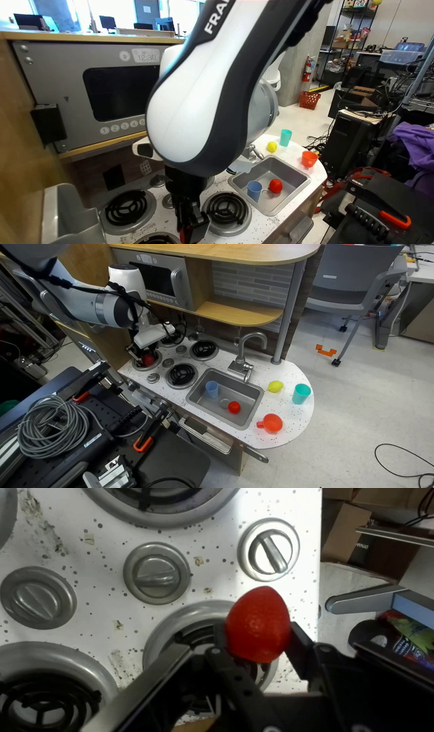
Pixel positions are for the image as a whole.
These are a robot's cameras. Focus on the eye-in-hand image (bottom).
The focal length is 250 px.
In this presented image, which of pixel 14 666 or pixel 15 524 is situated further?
pixel 14 666

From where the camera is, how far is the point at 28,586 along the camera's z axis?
198 millimetres

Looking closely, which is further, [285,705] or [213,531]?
[213,531]

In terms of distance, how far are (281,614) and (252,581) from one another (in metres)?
0.08

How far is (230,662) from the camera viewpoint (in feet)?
0.35

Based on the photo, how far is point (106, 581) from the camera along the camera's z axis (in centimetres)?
20.9

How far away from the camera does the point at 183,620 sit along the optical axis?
21.9 centimetres

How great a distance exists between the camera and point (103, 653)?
0.23 metres

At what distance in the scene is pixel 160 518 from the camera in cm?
18.9

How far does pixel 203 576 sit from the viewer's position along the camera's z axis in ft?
0.72

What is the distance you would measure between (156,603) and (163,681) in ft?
0.42

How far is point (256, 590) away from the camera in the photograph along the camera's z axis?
0.542 feet

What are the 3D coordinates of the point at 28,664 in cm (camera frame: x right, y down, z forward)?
(-15.7, 4.5, 20.9)

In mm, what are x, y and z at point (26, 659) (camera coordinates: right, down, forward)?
(-158, 41, 208)

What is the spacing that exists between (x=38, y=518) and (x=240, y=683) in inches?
7.53

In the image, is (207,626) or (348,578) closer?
(207,626)
